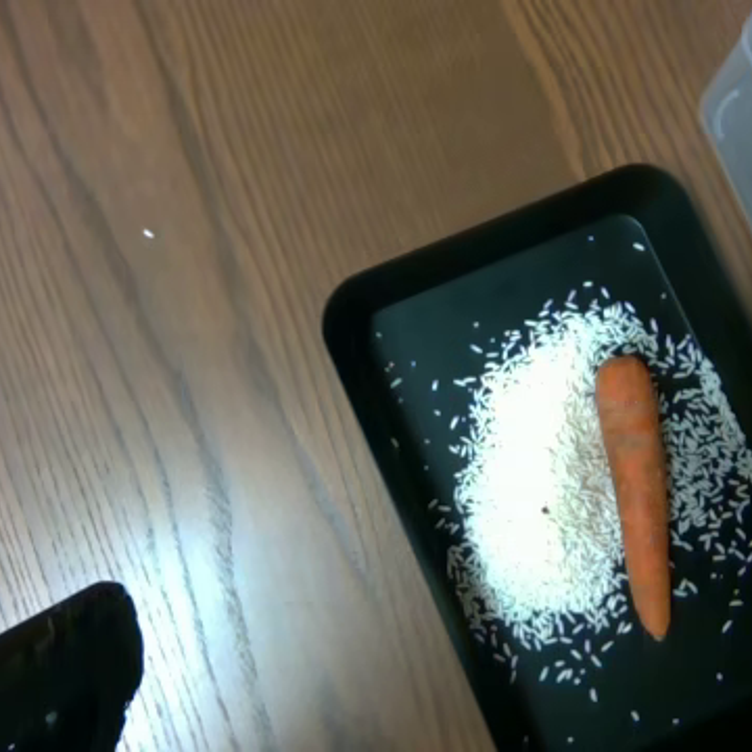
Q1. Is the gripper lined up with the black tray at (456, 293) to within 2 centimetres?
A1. No.

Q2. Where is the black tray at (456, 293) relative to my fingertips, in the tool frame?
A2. Right by 0.1 centimetres, down by 4.4 centimetres and forward by 26.6 centimetres.

